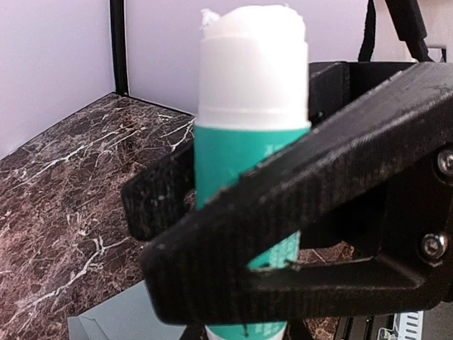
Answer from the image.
If one arm comes in from the left edge of the photo and another from the right, which arm is nearer to the envelope located at (122, 328), right or left?
(A) right (B) left
Answer: (B)
After rotating the image 360 degrees, does the teal glue stick located at (255, 68) appear to the left of the envelope located at (122, 328)?
(A) no (B) yes
Answer: (A)
